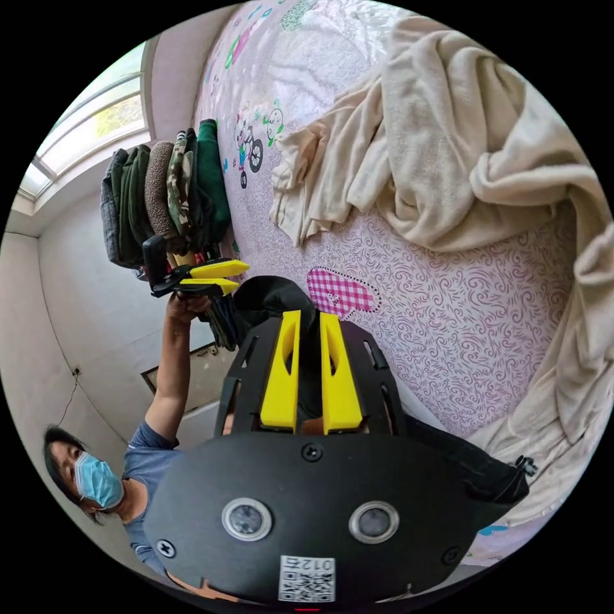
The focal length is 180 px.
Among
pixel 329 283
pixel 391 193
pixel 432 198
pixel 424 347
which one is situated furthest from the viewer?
pixel 329 283

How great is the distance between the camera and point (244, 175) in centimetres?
40.8

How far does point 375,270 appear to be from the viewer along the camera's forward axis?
0.661 feet

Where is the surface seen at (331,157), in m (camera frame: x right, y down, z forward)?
(0.026, -0.168, 0.150)

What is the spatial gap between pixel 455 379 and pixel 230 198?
81.3 centimetres

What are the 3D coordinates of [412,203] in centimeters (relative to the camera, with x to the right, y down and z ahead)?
(8.4, -8.8, 11.3)

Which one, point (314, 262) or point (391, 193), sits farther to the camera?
point (314, 262)

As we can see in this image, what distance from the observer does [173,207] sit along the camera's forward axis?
0.46 meters

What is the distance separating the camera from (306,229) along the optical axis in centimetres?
26.6

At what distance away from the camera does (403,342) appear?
0.20 metres

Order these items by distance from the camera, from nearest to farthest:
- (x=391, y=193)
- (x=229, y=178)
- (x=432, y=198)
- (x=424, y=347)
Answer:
(x=432, y=198), (x=391, y=193), (x=424, y=347), (x=229, y=178)

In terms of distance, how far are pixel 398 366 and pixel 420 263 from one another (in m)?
0.14

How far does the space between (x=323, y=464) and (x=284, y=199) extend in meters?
0.36

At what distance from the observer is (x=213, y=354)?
8.818 ft

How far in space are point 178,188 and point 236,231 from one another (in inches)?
11.50

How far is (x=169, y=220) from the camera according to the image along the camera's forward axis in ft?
1.67

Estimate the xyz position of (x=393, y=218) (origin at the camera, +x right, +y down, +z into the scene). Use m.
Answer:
(0.079, -0.088, 0.142)

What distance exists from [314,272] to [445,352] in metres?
0.23

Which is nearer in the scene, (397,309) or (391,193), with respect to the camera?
(391,193)

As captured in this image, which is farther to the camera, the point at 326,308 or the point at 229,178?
the point at 229,178

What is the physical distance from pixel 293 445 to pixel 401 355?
0.675ft

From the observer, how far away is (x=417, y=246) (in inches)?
5.79

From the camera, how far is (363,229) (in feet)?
0.63
